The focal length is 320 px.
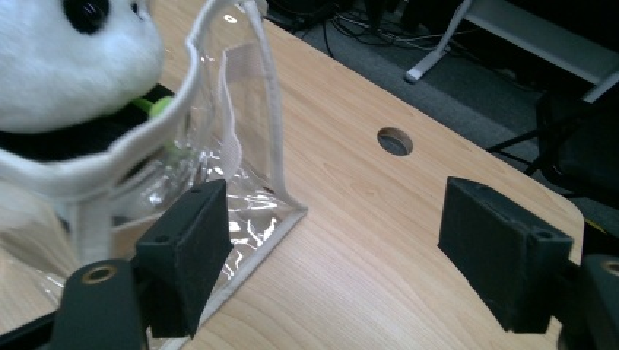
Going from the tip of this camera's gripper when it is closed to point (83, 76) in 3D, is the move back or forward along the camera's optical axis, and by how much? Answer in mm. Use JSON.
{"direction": "forward", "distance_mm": 40}

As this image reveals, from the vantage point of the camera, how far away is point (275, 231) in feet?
0.988

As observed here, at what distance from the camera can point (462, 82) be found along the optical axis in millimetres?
1817

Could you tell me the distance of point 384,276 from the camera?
30.2 centimetres

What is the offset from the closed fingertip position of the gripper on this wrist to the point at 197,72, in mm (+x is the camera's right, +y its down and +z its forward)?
(-54, -49, 17)

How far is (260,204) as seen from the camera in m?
0.314

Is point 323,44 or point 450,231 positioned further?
point 323,44

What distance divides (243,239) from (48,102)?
0.602 ft

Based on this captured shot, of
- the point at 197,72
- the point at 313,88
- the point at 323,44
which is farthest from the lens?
the point at 323,44

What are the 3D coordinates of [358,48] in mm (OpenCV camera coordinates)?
(279, -712, 1789)

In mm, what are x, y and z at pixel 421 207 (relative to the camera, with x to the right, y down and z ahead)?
(127, 38, 360)

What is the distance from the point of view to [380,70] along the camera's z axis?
171.0 cm

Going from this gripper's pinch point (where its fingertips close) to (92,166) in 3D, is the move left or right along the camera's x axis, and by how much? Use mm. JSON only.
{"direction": "left", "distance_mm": 68}

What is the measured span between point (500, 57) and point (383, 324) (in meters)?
2.155

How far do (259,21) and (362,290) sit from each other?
237 mm

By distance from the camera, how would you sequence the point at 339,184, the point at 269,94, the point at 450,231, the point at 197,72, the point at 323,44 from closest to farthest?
the point at 450,231 → the point at 197,72 → the point at 269,94 → the point at 339,184 → the point at 323,44

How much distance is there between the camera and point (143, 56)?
0.181 meters

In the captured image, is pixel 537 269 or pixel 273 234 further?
pixel 273 234

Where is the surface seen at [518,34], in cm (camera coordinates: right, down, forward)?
(105.9, -70.9, 158.6)

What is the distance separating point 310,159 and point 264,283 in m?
0.150

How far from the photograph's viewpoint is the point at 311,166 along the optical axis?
1.181ft

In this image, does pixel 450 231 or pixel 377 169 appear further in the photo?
pixel 377 169

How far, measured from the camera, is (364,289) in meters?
0.290

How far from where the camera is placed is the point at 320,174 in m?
0.357

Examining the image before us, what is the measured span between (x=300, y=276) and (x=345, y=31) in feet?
6.077

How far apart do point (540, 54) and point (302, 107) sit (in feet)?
5.651

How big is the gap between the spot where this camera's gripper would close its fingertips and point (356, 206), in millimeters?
235
